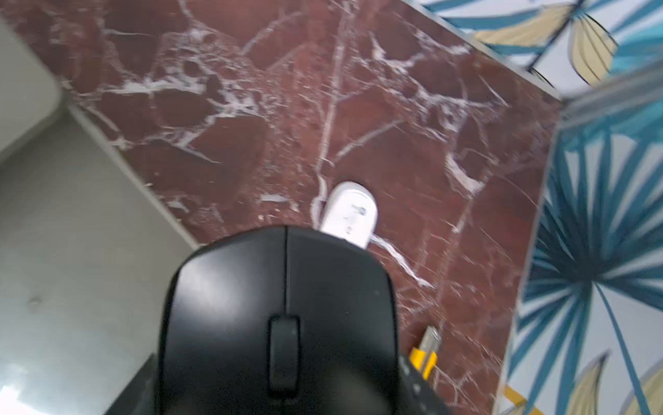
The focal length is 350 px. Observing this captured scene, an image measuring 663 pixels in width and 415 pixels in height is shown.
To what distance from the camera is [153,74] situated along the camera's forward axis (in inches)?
14.94

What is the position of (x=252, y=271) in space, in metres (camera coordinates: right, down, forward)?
(-0.017, 0.012, 0.074)

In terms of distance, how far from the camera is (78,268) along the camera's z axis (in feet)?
0.712

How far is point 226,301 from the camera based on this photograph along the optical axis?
0.237 feet

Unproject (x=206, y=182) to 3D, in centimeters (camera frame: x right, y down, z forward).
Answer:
(-15.0, -2.8, 39.2)

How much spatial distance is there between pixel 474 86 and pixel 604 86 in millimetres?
200

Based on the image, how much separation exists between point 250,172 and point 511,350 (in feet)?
1.361

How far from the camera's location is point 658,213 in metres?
0.491

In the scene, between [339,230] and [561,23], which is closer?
[339,230]

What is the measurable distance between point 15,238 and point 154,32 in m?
0.288

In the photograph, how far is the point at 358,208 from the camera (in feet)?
1.394

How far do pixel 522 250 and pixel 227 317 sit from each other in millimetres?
554

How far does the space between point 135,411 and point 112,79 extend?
15.90 inches

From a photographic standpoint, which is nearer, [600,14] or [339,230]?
[339,230]

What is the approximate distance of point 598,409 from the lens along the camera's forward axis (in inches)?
18.34

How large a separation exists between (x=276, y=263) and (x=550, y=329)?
57.5 cm

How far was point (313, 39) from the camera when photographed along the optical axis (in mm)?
462

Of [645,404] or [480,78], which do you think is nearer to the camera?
[645,404]

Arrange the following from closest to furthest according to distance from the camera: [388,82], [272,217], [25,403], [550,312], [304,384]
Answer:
[304,384] → [25,403] → [272,217] → [388,82] → [550,312]

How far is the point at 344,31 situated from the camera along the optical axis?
48.1 centimetres

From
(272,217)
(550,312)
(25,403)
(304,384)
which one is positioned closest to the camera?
(304,384)

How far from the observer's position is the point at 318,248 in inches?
3.07

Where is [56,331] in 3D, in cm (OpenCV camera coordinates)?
(-18.2, 7.7, 20.9)
